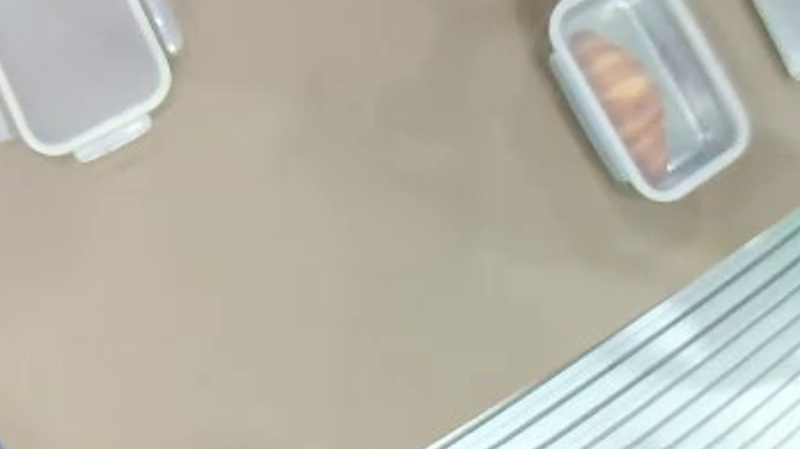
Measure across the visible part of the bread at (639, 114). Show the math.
True span ≈ 13.5 cm
Edges: (593, 33), (668, 164)
Apparent span = √((668 - 593)² + (164 - 33)²) = 151 px
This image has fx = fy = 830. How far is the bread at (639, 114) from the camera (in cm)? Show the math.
Depth = focal length · true span / apparent span = 830 · 13.5 / 151 = 74.2 cm
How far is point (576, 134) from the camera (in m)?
0.712
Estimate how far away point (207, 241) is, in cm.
64.6
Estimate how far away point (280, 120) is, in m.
0.659
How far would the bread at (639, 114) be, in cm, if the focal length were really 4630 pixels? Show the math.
Depth = focal length · true span / apparent span = 4630 · 13.5 / 151 = 413.9 cm
